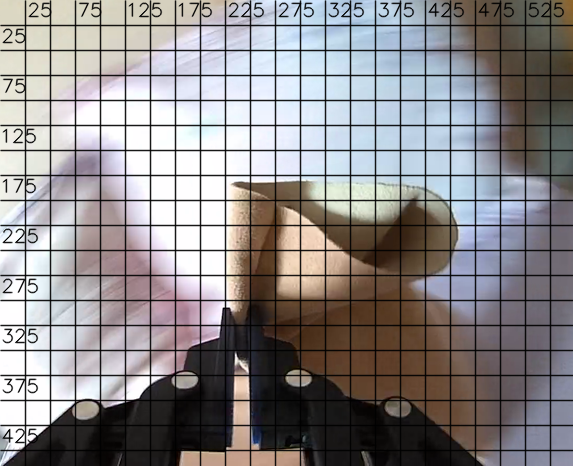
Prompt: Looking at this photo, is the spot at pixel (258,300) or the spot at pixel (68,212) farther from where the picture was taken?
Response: spot at pixel (68,212)

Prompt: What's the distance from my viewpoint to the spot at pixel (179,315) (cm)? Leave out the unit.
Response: 35.0

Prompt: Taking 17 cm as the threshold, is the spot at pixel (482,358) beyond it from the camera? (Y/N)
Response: Y

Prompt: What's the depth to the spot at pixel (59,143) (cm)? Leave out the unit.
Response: 36.3

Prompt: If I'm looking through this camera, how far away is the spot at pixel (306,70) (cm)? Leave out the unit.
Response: 22.4

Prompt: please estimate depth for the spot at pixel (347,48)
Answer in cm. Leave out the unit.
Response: 21.5

